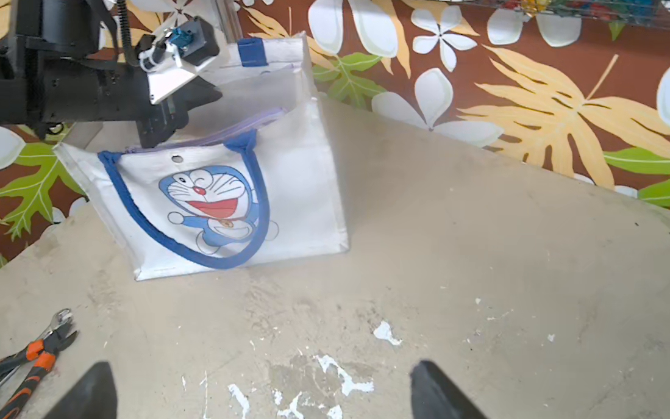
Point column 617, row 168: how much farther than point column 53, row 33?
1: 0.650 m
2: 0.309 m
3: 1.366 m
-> 2
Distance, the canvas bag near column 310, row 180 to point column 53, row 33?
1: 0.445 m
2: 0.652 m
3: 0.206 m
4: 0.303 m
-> 4
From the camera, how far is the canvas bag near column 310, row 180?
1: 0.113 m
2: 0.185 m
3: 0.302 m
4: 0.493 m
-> 4
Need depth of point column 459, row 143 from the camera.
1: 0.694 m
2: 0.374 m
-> 1
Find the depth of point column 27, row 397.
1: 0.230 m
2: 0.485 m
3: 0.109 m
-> 2
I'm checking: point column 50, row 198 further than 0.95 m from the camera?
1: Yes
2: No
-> 2
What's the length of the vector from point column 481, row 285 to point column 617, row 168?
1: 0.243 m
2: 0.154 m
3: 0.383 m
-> 1
